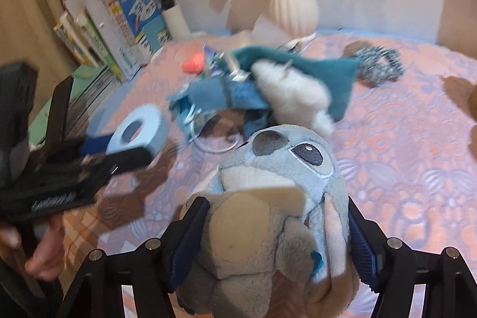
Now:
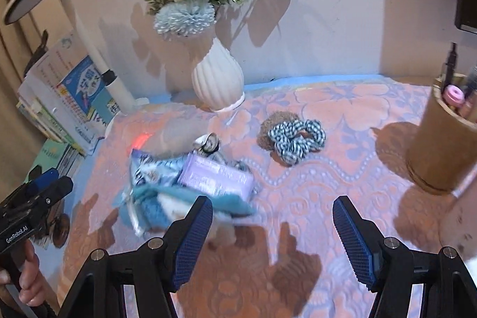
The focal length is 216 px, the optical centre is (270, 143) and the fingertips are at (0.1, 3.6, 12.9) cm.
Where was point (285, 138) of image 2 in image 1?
[370, 59]
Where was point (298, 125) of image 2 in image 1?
[381, 51]
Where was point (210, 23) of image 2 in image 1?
out of view
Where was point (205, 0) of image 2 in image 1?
out of view
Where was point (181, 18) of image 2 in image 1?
out of view
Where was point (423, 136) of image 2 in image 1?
out of view
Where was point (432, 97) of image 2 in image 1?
out of view
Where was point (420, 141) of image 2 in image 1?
out of view
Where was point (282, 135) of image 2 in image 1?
[367, 56]
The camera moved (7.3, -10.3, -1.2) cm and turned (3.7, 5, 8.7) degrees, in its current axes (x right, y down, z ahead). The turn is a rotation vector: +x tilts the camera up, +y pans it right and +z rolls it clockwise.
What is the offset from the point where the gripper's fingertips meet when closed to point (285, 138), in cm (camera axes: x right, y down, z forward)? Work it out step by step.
Match in image 1: (370, 59)
Lens distortion: too large to triangulate
Depth by eye: about 27.3 cm
Right of the camera = (x - centre x) * depth / focal length = (285 - 270) * 27.3 / 216 = 1.9 cm
Down from the camera = (y - centre y) * depth / focal length = (138 - 143) * 27.3 / 216 = -0.6 cm
From the fingertips = (right, down, depth) - fingertips = (1.9, -0.6, 27.3) - (0.1, 3.6, 12.9) = (1.8, -4.2, 14.4) cm
Between the fingers? no
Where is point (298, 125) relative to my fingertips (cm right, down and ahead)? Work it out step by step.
Match in image 1: (381, 51)
Lens distortion: too large to triangulate
Depth by eye: about 27.0 cm
Right of the camera = (x - centre x) * depth / focal length = (298 - 270) * 27.0 / 216 = 3.5 cm
Down from the camera = (y - centre y) * depth / focal length = (125 - 143) * 27.0 / 216 = -2.2 cm
From the fingertips = (right, down, depth) - fingertips = (3.5, -2.2, 27.0) - (0.1, 3.6, 12.9) = (3.4, -5.8, 14.1) cm
Between the fingers? no
